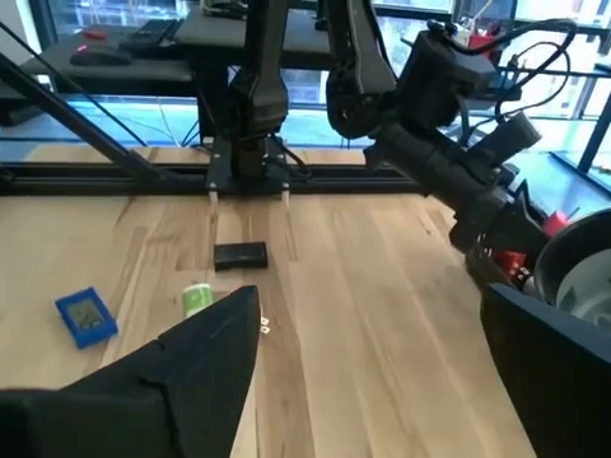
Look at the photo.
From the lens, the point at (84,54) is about 38.0 in away.
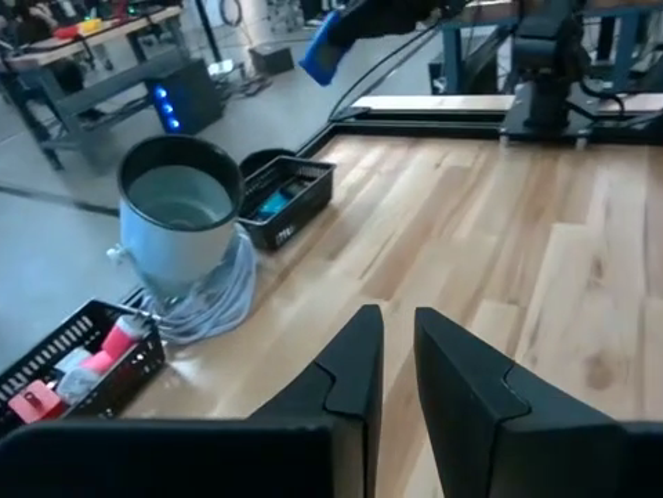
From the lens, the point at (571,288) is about 17.0 in away.
